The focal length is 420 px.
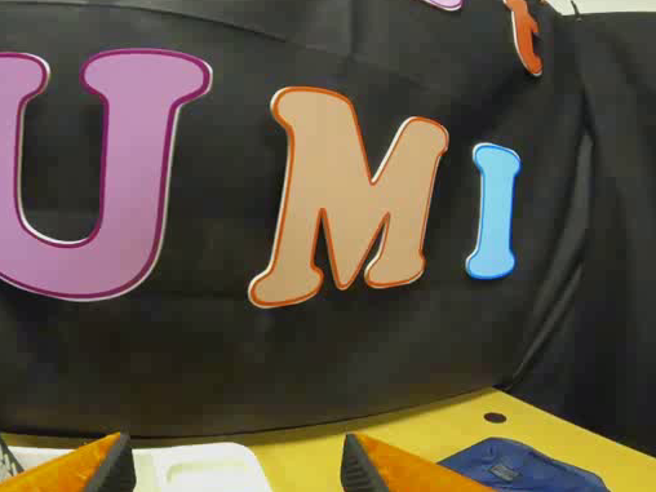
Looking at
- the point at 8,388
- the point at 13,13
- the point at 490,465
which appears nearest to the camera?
the point at 13,13

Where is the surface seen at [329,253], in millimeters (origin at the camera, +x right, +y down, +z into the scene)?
(3, 11, 538)

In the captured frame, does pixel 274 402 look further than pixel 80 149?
Yes

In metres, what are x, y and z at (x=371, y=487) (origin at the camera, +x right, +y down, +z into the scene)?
(0.017, 0.080, 0.104)

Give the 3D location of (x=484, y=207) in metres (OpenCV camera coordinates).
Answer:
(0.278, -0.077, 0.691)

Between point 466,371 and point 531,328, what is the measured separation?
211mm

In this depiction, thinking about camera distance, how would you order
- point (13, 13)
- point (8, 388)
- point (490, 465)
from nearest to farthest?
point (13, 13) < point (8, 388) < point (490, 465)

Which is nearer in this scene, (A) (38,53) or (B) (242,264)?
(A) (38,53)

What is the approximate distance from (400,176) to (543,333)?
0.653 m

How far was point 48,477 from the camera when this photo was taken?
0.270ft

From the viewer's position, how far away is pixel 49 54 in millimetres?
321

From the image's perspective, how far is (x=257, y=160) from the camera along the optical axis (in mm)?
460

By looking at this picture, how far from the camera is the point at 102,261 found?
0.396 metres

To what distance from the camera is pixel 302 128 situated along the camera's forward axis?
474 mm

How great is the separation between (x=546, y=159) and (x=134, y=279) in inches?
31.17

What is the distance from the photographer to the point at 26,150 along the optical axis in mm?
339

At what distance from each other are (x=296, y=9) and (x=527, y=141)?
0.511m

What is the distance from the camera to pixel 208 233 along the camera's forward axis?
0.455 m

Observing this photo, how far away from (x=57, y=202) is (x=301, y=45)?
0.356 m

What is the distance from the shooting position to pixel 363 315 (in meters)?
0.611

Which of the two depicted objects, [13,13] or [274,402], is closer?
[13,13]

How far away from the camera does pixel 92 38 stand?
0.342 meters

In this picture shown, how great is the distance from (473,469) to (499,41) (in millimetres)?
806
